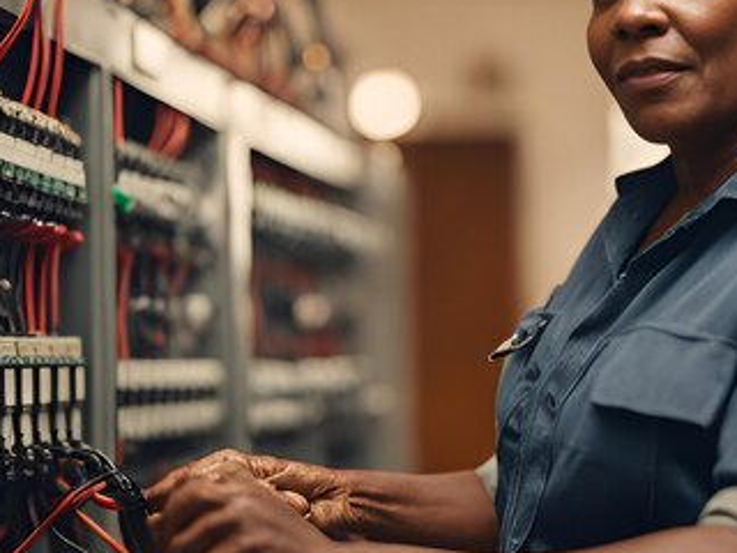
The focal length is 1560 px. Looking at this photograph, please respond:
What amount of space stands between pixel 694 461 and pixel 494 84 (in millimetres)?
7010

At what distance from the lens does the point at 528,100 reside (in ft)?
26.9

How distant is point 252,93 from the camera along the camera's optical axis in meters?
3.03

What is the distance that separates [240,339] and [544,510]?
61.8 inches

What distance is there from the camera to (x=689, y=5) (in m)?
1.41

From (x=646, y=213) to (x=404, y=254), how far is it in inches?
124

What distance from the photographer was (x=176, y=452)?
2.84m

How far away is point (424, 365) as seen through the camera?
8.46 meters

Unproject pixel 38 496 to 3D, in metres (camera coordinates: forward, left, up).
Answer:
(2.08, 0.43, -0.29)

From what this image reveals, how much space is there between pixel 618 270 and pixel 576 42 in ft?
22.0

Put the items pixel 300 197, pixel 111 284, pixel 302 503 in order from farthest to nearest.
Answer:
pixel 300 197, pixel 111 284, pixel 302 503

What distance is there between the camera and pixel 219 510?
128cm

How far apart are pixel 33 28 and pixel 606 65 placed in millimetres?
793

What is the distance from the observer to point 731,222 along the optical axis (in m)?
1.41

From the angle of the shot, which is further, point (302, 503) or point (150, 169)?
point (150, 169)

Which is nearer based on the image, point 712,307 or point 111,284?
point 712,307

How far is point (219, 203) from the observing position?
281cm

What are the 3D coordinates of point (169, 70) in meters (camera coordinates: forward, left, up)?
(2.48, 0.31, 0.32)

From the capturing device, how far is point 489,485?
1.72m

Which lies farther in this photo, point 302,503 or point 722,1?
point 302,503

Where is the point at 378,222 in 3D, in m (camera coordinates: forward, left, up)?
(4.40, -0.03, 0.15)

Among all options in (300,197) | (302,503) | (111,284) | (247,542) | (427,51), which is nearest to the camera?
(247,542)

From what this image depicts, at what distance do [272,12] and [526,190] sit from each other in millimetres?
4801
